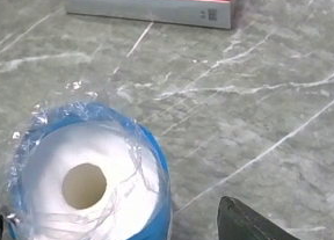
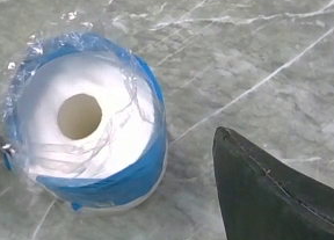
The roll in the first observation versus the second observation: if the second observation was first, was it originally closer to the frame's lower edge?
No
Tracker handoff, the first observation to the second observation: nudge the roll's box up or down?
Up
